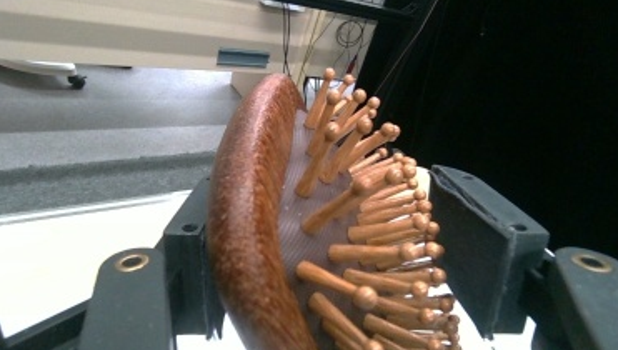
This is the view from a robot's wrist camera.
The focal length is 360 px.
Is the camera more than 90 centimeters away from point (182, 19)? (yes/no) Yes
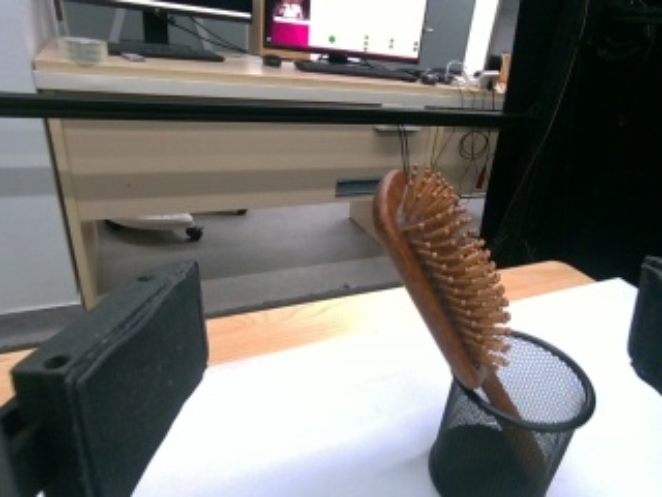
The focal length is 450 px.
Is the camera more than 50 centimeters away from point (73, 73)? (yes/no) Yes
